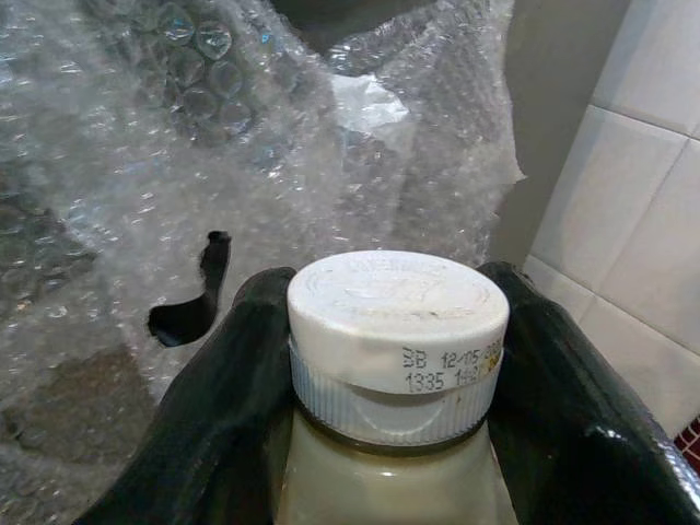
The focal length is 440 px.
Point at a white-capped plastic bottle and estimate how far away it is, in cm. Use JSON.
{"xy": [397, 330], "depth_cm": 5.9}
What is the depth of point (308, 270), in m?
0.082
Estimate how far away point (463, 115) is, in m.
0.253
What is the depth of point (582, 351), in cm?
6.3
